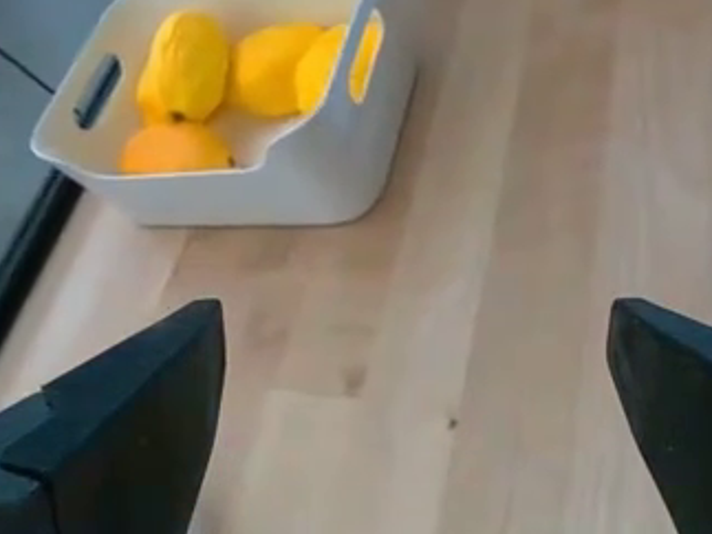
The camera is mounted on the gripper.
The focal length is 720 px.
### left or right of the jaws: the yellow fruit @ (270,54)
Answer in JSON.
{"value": "left"}

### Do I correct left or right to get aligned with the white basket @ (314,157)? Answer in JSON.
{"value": "left"}

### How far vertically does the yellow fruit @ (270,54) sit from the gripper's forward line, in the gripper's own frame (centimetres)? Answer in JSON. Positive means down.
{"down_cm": -0.4}

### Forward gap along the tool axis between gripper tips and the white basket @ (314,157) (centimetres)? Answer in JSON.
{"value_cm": 22.8}

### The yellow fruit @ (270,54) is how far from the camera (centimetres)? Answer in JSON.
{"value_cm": 40.9}

